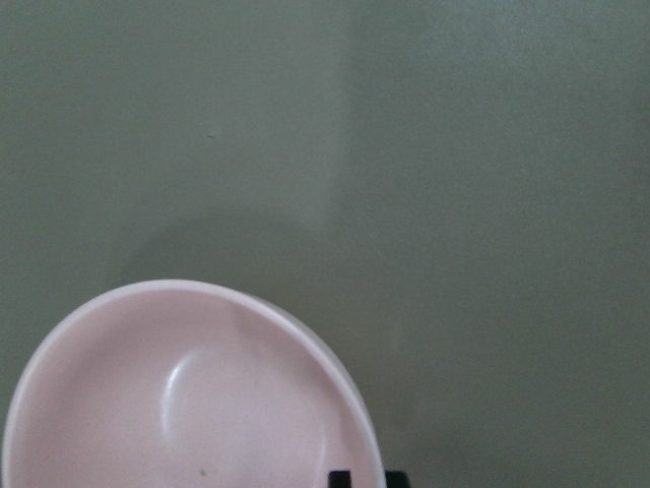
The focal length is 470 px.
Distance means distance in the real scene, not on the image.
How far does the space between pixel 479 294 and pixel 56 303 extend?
19.3 centimetres

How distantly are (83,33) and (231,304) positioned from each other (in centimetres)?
14.9

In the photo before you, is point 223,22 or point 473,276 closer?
point 473,276

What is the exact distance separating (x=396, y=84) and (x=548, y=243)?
0.085m

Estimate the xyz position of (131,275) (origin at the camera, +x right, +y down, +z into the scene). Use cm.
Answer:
(-8.9, 1.5, 21.5)

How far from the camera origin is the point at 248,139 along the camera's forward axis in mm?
202

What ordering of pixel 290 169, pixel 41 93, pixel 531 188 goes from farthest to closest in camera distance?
pixel 41 93 > pixel 290 169 > pixel 531 188

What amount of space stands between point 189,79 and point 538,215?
0.515ft

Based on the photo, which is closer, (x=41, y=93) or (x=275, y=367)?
(x=275, y=367)

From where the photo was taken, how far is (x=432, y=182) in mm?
186

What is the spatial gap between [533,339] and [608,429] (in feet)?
0.138

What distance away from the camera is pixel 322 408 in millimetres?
186

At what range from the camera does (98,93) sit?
0.715 ft

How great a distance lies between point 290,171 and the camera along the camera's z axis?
198mm

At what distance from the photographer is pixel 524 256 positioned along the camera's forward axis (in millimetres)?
179

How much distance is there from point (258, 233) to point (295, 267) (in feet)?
0.072

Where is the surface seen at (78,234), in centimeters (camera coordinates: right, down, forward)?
(-11.7, -0.4, 22.1)

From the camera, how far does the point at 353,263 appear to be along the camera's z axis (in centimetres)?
19.3

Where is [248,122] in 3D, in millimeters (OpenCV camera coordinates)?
(-34, -52, 202)

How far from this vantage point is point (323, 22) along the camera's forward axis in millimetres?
195

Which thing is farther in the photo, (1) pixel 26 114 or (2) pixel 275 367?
(1) pixel 26 114

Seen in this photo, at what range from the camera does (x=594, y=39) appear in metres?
0.173

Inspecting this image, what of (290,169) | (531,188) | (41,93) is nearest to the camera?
(531,188)
